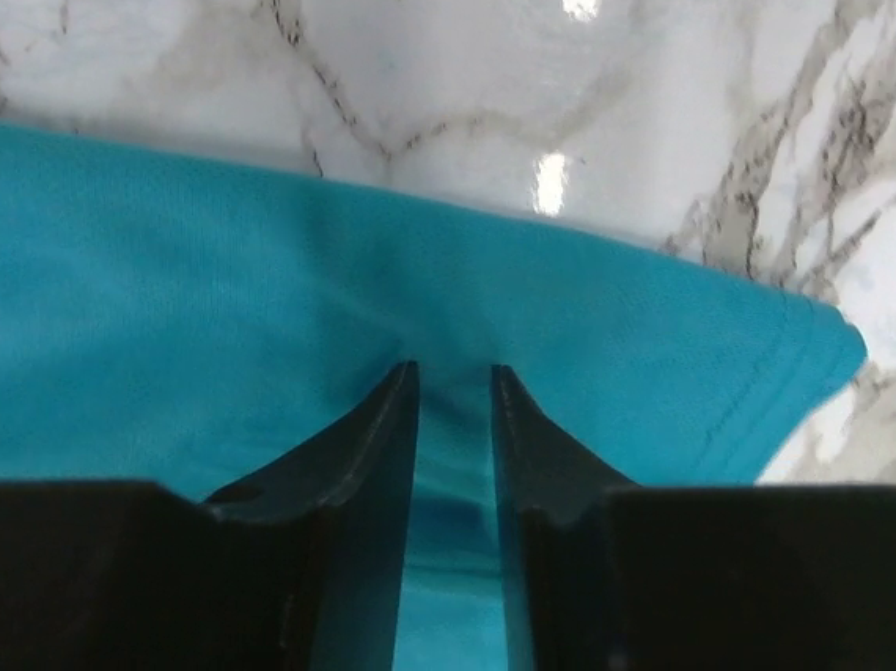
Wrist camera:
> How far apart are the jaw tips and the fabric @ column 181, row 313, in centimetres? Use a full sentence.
From the fingertips, the distance to the fabric @ column 181, row 313 comes to 6.3 cm.
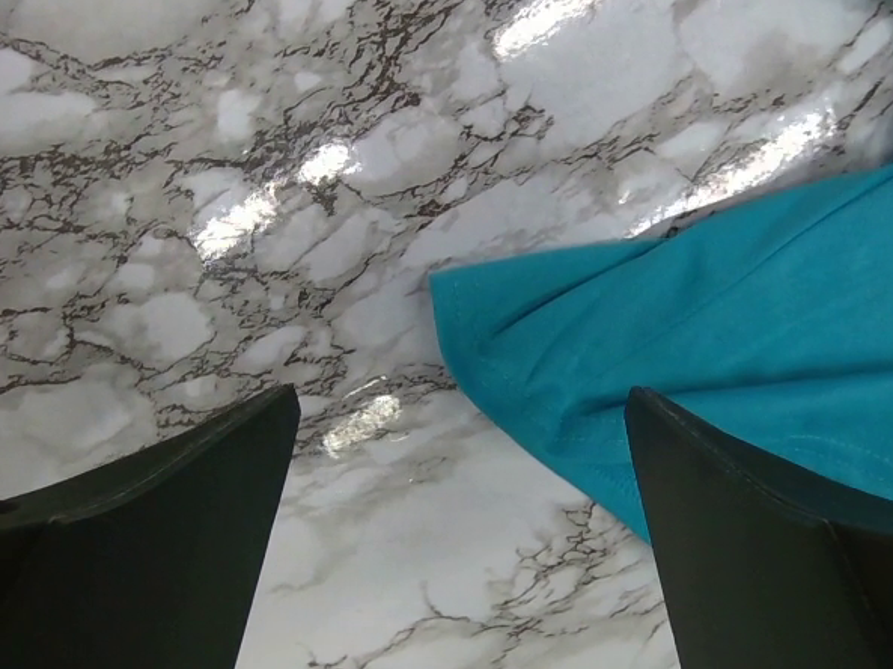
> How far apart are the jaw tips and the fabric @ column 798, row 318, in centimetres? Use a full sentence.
From the fingertips, the distance to the fabric @ column 798, row 318 comes to 12.2 cm.
